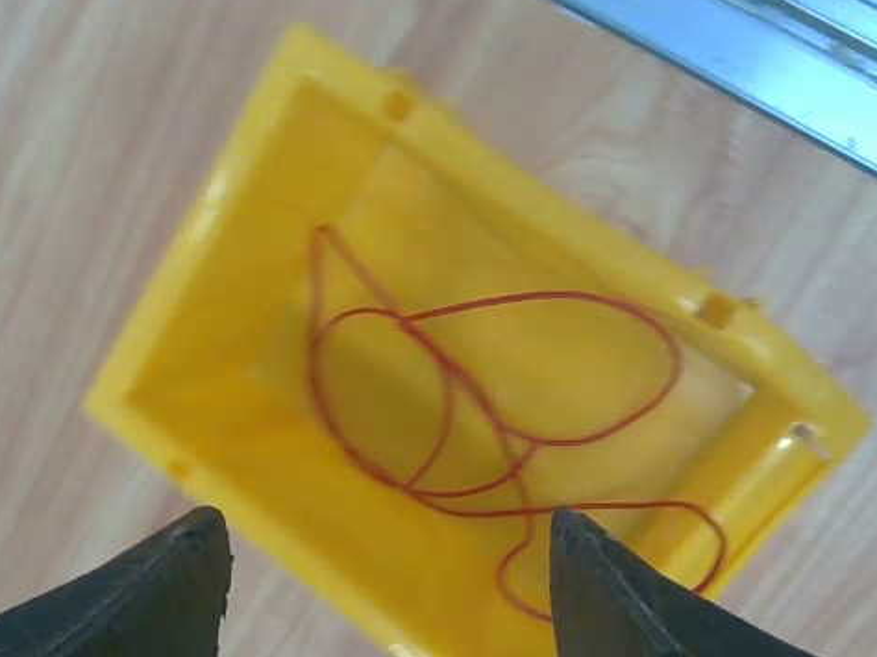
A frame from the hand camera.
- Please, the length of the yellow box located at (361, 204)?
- Estimated 16.9 cm.
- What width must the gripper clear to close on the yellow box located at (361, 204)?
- Somewhere near 11.6 cm.
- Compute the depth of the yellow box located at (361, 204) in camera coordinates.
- I'd estimate 27.0 cm.
